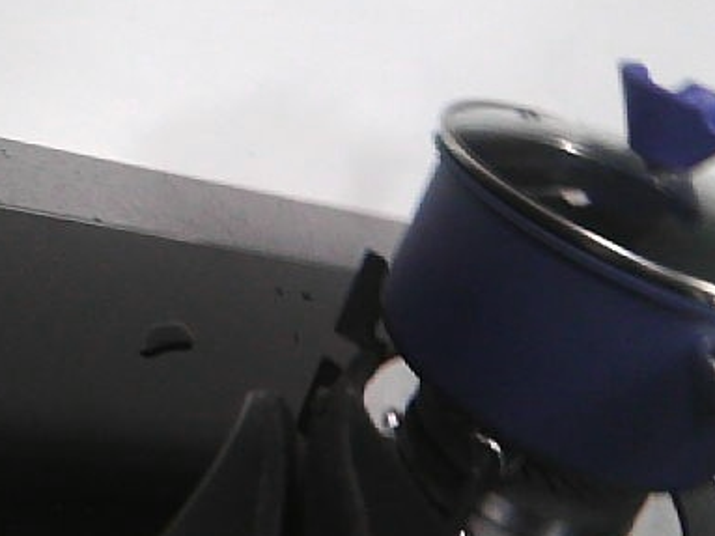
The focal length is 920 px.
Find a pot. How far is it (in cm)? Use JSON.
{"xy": [596, 297], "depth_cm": 30.3}
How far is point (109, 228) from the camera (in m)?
0.510
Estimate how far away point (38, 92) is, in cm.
56.4
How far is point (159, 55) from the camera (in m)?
0.570
